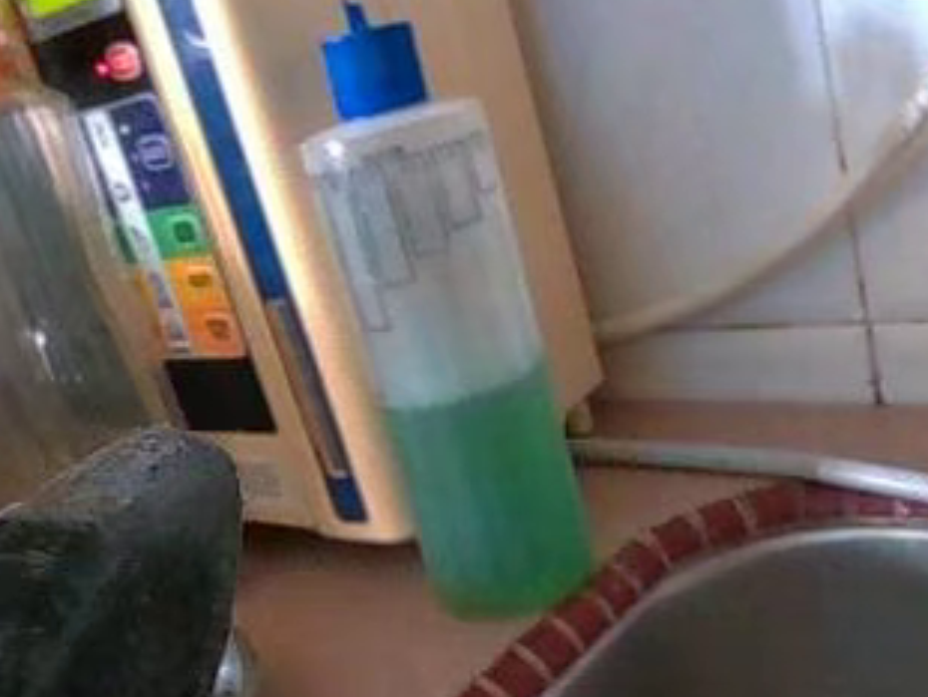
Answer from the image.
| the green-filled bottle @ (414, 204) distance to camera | 36.1 cm |
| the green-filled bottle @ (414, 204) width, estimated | 5.2 cm |
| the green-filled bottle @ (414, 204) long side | 20.2 cm |
